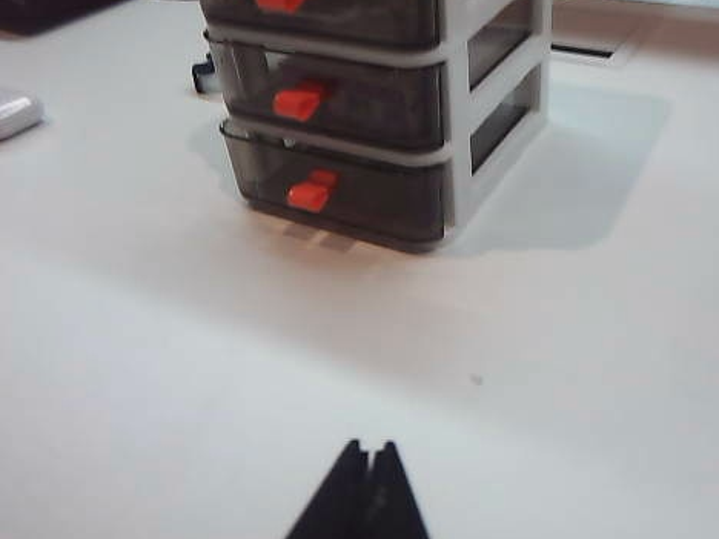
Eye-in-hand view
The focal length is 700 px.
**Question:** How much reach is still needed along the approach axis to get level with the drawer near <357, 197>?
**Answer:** 23.3 cm

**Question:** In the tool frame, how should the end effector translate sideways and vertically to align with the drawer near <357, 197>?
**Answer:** 3.7 cm left; 9.9 cm down

